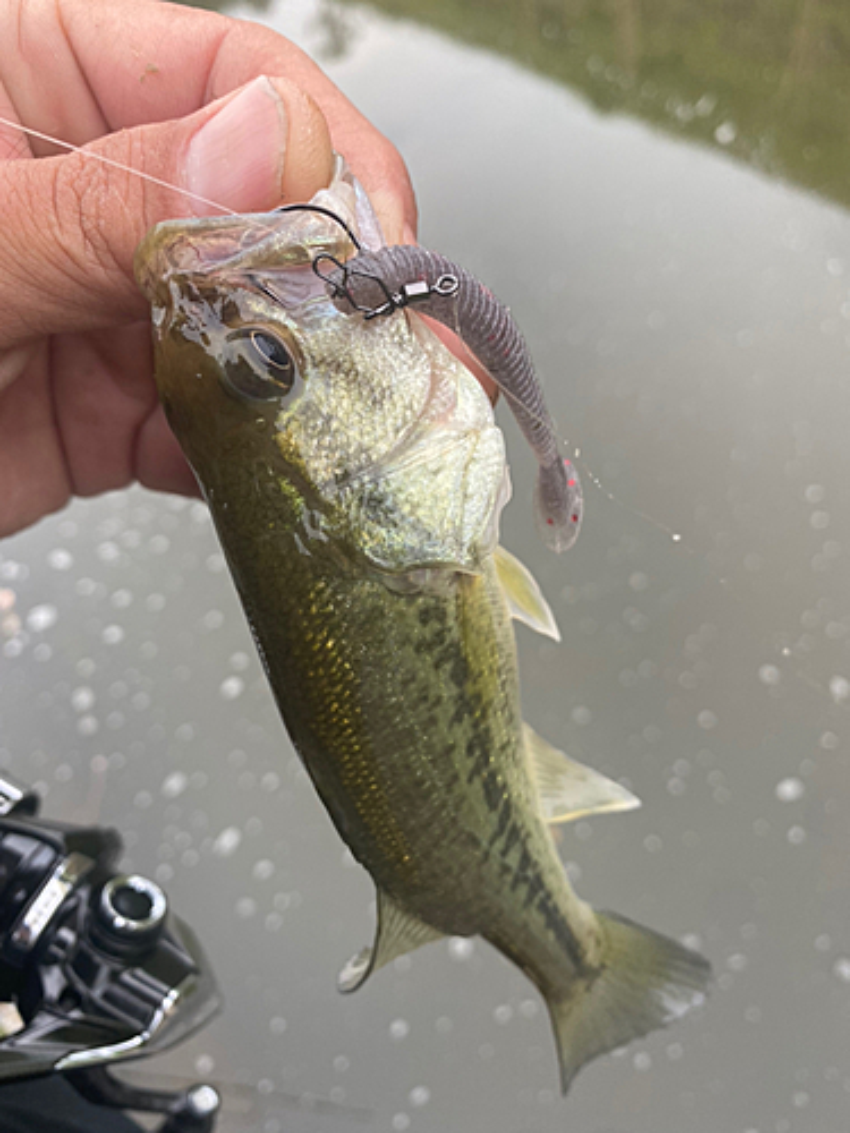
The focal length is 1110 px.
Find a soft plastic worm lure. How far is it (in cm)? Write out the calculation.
Position in the image: (481, 338)
Endpoints: (295, 207), (581, 520)
Size in the image = √((581 - 295)² + (520 - 207)²) = 424 px
Real size ≈ 6.2 cm
Distance = focal length × real size / size in the image = 1110 × 6.2 / 424 = 16.2 cm
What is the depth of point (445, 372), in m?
0.171
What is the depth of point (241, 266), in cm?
15.9
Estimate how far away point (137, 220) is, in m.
0.169
